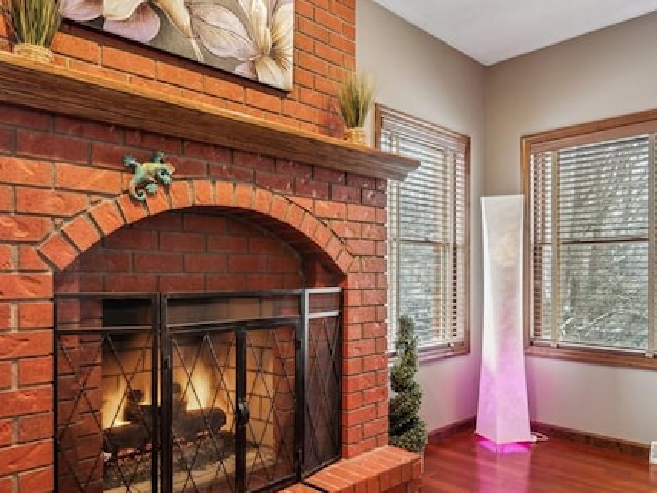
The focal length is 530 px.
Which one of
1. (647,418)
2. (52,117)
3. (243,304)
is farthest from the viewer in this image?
(647,418)

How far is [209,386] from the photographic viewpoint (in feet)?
6.66

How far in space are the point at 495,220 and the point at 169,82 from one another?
2.45 m

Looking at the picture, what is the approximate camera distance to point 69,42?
5.88ft

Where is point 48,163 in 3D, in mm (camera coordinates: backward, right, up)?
(-1628, -866, 254)

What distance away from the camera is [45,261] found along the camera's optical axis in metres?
1.60

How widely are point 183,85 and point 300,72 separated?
0.64 m

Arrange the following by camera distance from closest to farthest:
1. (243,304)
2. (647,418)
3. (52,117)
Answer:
(52,117) → (243,304) → (647,418)

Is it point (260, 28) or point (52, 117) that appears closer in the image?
point (52, 117)

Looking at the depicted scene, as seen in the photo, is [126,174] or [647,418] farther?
[647,418]

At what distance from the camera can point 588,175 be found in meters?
3.60

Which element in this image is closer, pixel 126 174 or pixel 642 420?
pixel 126 174

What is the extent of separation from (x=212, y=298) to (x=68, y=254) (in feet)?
1.80

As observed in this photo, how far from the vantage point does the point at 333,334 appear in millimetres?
2526

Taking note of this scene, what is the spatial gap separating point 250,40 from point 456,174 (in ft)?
6.66

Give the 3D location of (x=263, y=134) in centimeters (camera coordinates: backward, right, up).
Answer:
(-203, -25, 43)

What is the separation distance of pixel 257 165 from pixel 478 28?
84.6 inches

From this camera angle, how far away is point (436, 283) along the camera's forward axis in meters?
3.66

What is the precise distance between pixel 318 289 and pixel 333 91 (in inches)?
39.6

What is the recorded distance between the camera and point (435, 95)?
12.0ft

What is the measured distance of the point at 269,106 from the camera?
7.78 ft

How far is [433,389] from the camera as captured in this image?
352 centimetres

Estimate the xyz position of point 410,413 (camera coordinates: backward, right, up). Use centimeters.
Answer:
(-285, 45, -92)
